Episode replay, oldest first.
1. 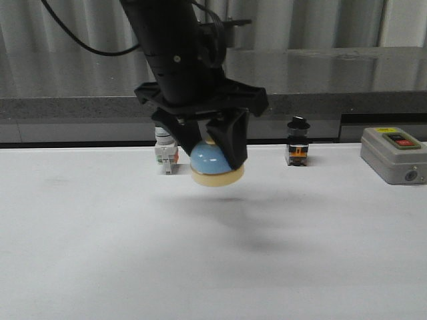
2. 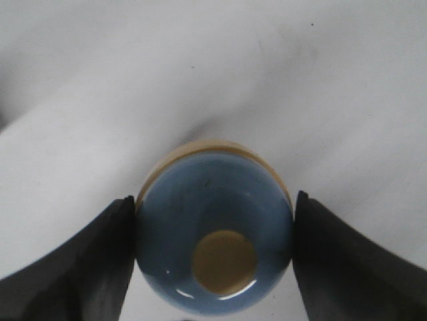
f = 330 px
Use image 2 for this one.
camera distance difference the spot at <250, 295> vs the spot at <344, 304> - 0.8 inches
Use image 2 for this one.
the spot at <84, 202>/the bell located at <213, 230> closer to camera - the bell located at <213, 230>
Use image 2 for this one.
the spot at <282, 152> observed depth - 8.0 inches
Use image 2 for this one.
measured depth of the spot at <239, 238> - 3.9 inches
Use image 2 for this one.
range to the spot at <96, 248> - 3.3 inches
